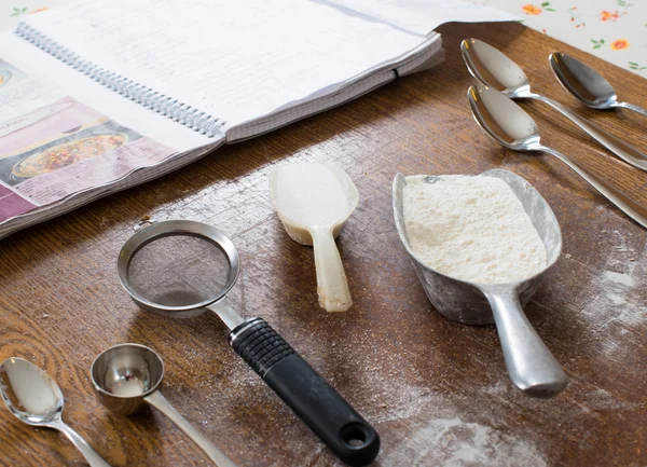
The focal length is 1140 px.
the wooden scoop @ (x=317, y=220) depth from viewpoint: 783 millimeters
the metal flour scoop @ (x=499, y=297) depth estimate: 695 millimeters
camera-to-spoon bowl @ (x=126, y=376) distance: 705 millimeters
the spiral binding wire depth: 966 millimeters
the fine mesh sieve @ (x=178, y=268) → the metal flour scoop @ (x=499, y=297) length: 219 millimeters
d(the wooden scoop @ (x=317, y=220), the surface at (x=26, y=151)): 251 millimeters
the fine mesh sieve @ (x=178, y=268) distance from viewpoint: 771 millimeters
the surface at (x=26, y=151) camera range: 880 millimeters
